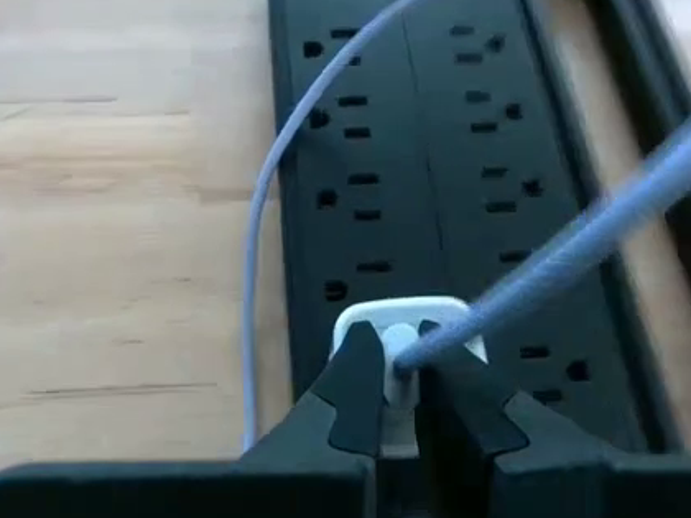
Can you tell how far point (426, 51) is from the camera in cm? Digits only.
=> 19.2
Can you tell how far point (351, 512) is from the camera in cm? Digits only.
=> 3.5
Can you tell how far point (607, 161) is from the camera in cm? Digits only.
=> 21.0
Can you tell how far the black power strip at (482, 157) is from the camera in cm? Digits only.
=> 17.9
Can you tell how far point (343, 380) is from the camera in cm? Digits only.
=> 7.8
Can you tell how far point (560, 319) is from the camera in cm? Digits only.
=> 16.9
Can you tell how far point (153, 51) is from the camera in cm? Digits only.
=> 22.6
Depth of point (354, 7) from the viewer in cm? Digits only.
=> 19.5
